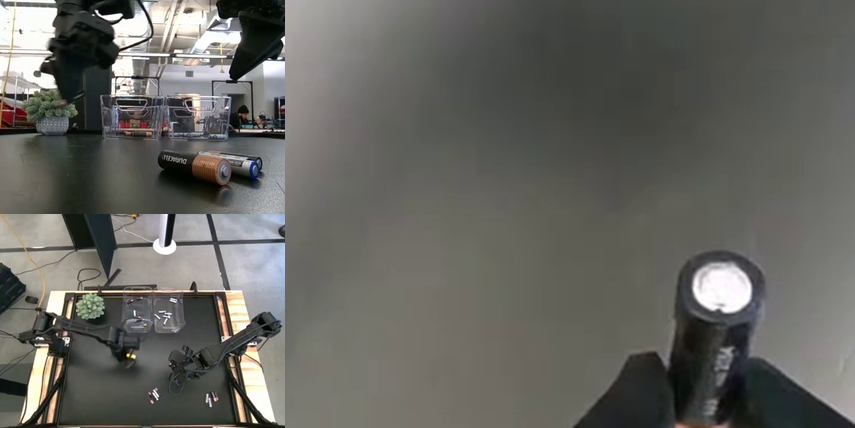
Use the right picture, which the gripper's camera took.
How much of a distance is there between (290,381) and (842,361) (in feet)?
0.462

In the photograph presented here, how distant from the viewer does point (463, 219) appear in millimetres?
167

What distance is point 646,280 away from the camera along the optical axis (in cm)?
17.6

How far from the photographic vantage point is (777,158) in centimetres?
16.7

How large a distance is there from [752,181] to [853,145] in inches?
0.99

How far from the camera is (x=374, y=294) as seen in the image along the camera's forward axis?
0.565ft

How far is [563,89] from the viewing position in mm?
158

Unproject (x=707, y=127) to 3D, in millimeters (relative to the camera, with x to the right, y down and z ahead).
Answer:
(31, -19, 163)

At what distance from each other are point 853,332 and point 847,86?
0.065 meters

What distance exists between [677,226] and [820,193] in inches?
1.38

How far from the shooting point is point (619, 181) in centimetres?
16.6

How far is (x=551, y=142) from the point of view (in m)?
0.162

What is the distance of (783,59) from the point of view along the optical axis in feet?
0.522

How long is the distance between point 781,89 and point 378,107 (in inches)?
3.43

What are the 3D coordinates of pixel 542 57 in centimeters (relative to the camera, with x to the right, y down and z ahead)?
(-0.5, -3.2, 15.6)

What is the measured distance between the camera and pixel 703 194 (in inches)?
6.65

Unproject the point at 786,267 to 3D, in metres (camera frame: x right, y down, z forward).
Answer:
(0.054, 0.013, 0.177)

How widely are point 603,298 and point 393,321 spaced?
0.050 metres
